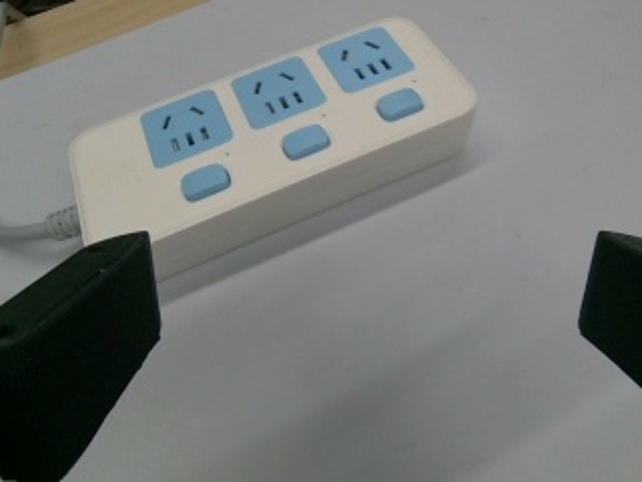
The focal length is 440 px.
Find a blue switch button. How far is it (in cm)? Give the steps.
Location: (205, 181)
Edges: (184, 189), (228, 174)
Size in the image = √((228 - 184)² + (189 - 174)²) = 46 px
Real size ≈ 1.7 cm
Depth = focal length × real size / size in the image = 440 × 1.7 / 46 = 16.3 cm
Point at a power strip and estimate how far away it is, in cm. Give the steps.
Location: (253, 151)
Edges: (81, 221), (459, 74)
Size in the image = √((459 - 81)² + (221 - 74)²) = 406 px
Real size ≈ 16.2 cm
Depth = focal length × real size / size in the image = 440 × 16.2 / 406 = 17.6 cm
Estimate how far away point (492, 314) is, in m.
0.163
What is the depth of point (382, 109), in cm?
17.5
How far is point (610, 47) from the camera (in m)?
0.224
